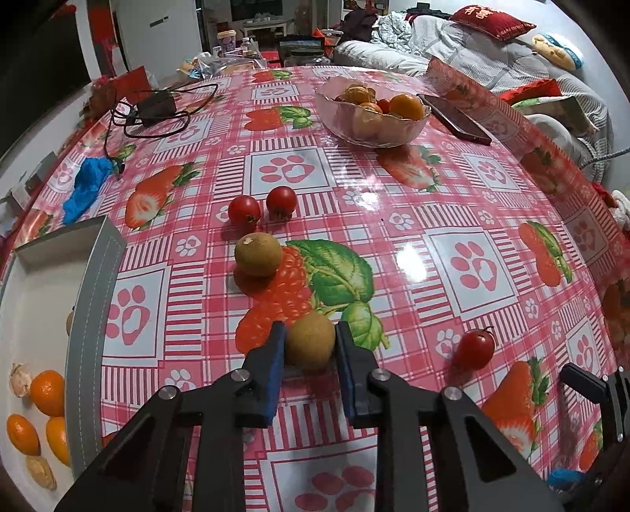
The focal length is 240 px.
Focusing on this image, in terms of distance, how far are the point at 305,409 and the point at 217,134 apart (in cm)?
28.6

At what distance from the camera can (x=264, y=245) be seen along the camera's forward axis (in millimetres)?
130

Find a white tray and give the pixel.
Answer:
(39, 291)

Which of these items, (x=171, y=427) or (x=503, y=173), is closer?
(x=171, y=427)

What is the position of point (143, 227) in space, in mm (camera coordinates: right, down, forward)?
(-142, -36, 170)

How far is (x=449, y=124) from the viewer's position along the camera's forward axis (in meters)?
0.266

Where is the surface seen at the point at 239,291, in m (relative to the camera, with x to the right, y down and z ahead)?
(-0.041, 0.014, 0.140)

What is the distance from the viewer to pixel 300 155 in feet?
0.694

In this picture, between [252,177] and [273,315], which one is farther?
[252,177]

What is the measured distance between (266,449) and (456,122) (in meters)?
0.439

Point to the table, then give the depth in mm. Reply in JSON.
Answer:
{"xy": [393, 221], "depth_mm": 169}

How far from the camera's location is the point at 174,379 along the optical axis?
11.1 cm

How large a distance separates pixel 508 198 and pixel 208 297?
1.005 ft

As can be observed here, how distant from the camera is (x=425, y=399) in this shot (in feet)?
0.218

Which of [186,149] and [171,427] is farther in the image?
[186,149]

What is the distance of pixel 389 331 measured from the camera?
0.416 ft

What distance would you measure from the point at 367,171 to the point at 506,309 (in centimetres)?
16.3

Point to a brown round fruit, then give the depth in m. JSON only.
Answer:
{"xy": [309, 344], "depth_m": 0.103}

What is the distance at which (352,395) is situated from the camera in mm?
72

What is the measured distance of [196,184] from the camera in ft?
0.630
